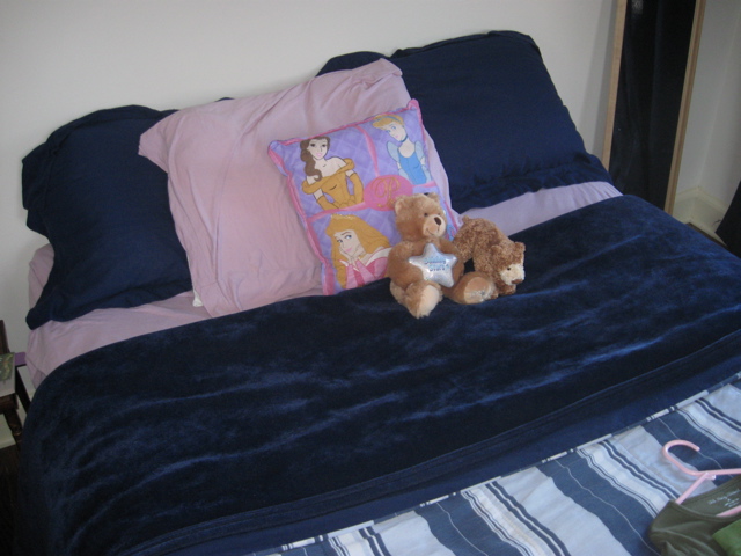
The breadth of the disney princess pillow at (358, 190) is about 0.4 m.
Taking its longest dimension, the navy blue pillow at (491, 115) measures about 0.7 m.
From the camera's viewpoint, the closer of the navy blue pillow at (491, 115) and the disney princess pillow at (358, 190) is the disney princess pillow.
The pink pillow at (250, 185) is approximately 0.7 m in width.
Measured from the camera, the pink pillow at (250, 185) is 2.2 m away.
